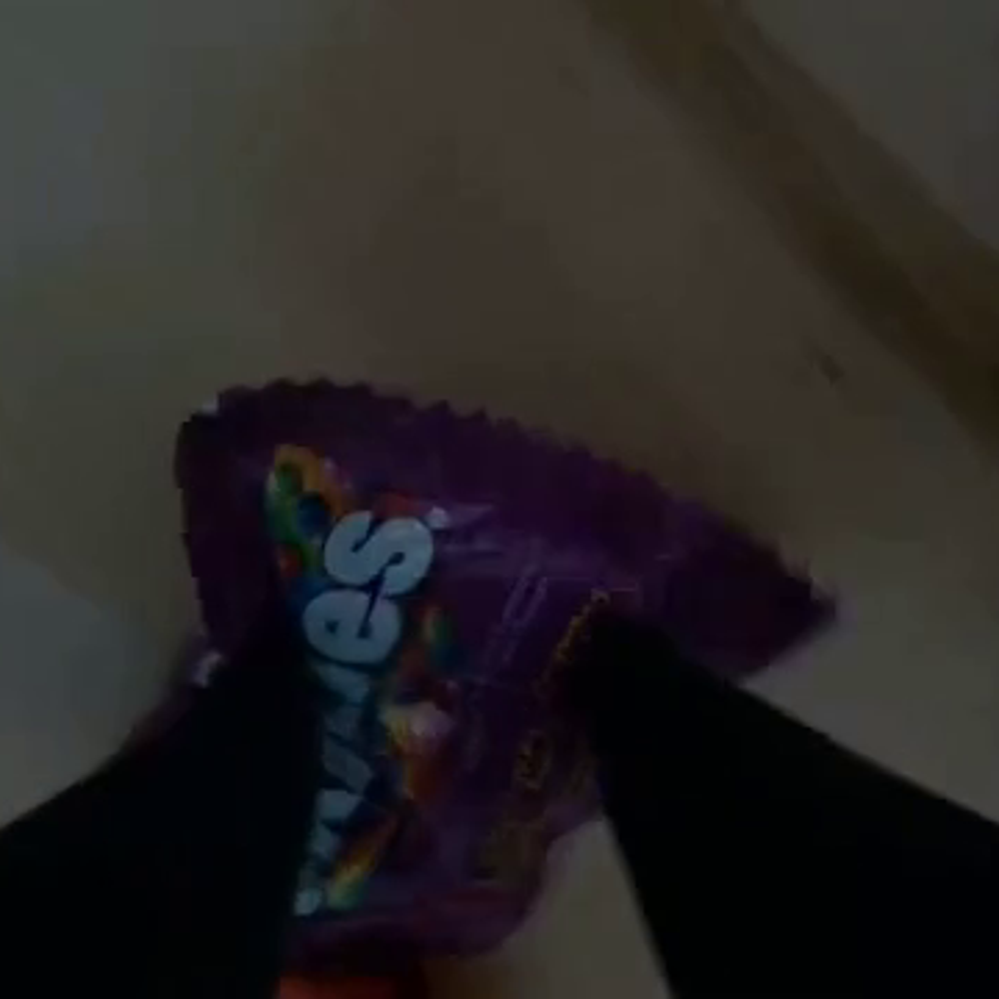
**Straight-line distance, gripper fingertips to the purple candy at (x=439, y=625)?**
The gap from the gripper tips to the purple candy at (x=439, y=625) is around 1.7 centimetres.

